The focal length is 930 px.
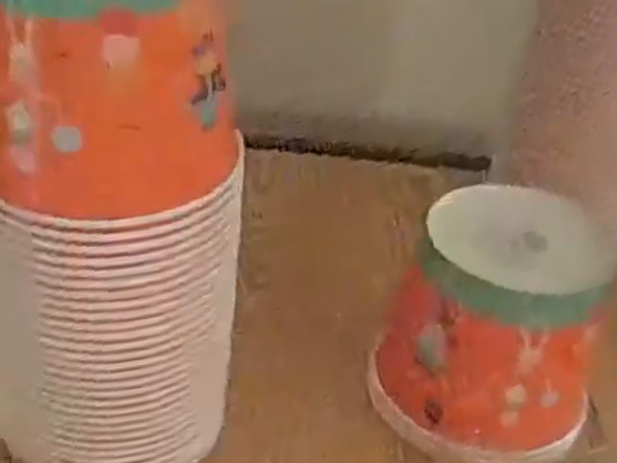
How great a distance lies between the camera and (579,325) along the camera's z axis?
2.094ft

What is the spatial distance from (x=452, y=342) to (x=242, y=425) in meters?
0.17

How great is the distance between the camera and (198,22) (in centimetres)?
47.4

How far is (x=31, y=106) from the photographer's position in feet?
1.50

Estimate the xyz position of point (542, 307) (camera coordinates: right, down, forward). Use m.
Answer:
(0.151, 0.050, 0.611)

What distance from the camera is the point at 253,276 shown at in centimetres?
78.3

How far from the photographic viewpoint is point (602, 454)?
2.252 feet

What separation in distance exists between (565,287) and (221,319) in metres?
0.23

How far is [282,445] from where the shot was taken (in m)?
0.67

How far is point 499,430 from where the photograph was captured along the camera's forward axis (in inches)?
25.62

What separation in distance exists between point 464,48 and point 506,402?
1.537 feet

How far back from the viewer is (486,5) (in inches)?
38.16

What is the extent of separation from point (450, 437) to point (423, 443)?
2.0 centimetres

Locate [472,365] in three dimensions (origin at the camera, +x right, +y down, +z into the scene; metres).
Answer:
(0.110, 0.091, 0.630)

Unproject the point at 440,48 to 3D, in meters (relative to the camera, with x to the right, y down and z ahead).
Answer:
(0.135, -0.188, 0.989)

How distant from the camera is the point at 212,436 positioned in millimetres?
652
